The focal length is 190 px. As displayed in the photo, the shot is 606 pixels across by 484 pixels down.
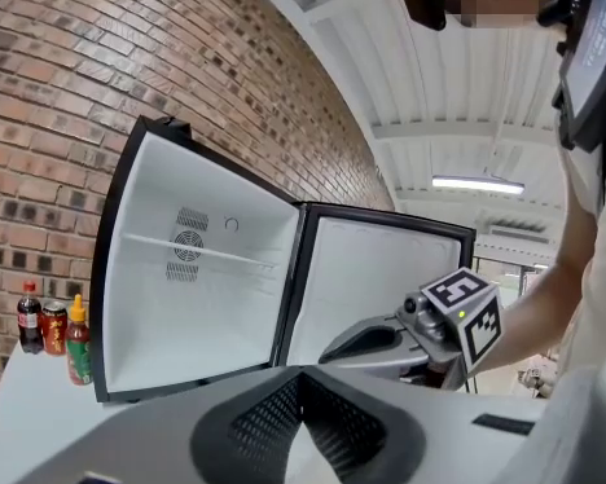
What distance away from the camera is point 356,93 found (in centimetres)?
178.5

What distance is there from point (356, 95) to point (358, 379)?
236.1cm

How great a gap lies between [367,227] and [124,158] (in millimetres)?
479

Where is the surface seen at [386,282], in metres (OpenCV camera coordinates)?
(0.189, 0.088, 0.415)

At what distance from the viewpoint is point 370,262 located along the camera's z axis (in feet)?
1.43

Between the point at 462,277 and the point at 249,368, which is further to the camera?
the point at 249,368

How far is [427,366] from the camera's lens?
14.3 cm

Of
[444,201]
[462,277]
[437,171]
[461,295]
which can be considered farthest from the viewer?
[444,201]

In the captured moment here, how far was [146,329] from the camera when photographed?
381 millimetres

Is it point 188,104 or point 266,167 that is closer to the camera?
point 188,104

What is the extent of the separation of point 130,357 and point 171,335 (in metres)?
0.16

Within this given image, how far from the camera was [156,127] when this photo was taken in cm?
24.0

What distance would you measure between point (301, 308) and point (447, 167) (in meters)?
3.19

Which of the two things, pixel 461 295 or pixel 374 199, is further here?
pixel 374 199

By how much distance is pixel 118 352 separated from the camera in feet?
0.84

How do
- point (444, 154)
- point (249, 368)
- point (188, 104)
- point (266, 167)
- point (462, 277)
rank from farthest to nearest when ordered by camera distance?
point (444, 154), point (266, 167), point (188, 104), point (249, 368), point (462, 277)

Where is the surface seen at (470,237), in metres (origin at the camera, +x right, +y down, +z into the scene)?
(0.384, -0.021, 0.375)

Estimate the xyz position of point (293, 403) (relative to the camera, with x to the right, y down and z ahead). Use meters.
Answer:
(-0.004, 0.084, 0.081)

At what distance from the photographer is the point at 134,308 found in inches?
14.30

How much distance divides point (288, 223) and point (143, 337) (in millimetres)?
489

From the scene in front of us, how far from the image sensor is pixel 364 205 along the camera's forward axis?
1981 mm

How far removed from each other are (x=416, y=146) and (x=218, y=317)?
115.15 inches

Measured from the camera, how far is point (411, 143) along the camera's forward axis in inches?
90.02
